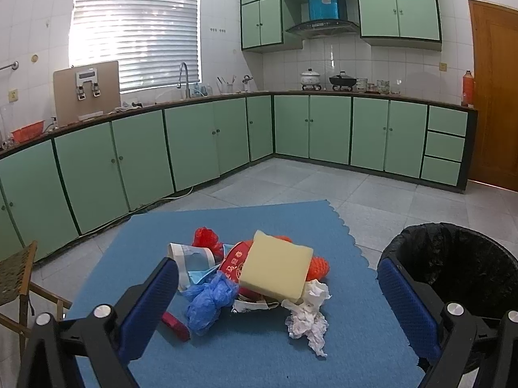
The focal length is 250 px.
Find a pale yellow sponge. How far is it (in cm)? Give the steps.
Position in the image: (276, 269)
Edge pixels: (245, 259), (305, 280)
Size in pixels = sqrt((305 - 245)^2 + (280 - 259)^2) = 64 px
True size ≈ 8.7 cm
Depth = focal length * true size / size in pixels = 250 * 8.7 / 64 = 34.0 cm
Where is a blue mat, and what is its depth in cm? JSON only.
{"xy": [238, 380], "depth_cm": 23.2}
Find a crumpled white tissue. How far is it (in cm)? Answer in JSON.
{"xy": [307, 319], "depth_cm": 29.2}
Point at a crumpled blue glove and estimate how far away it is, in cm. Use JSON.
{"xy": [209, 299], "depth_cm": 29.4}
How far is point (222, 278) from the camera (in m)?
0.325
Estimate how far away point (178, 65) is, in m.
2.077
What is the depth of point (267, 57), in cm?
297.4
